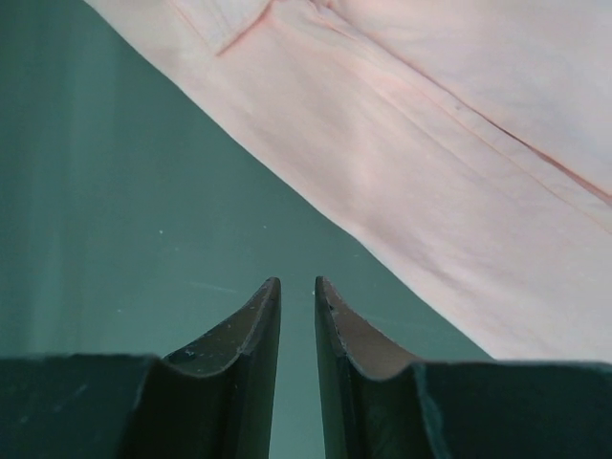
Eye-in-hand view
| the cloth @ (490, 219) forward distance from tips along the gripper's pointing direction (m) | 0.090 |
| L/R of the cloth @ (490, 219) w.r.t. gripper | right |
